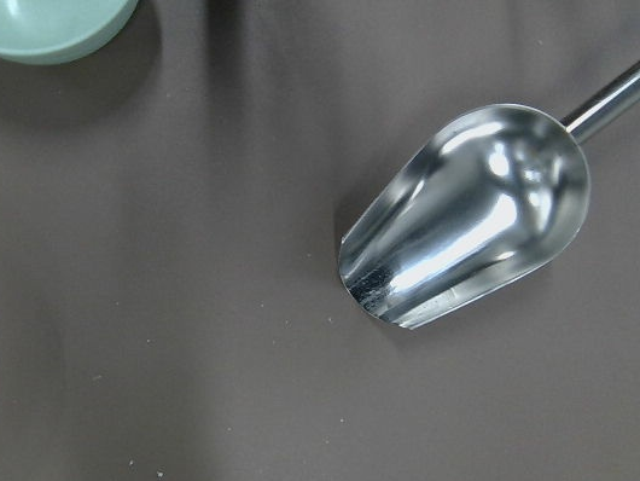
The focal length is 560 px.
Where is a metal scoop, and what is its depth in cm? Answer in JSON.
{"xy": [465, 214], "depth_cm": 33.2}
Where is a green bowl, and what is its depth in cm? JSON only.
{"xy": [30, 19], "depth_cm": 35.5}
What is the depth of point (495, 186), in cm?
33.1
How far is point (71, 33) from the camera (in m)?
0.35
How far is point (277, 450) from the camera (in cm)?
34.9
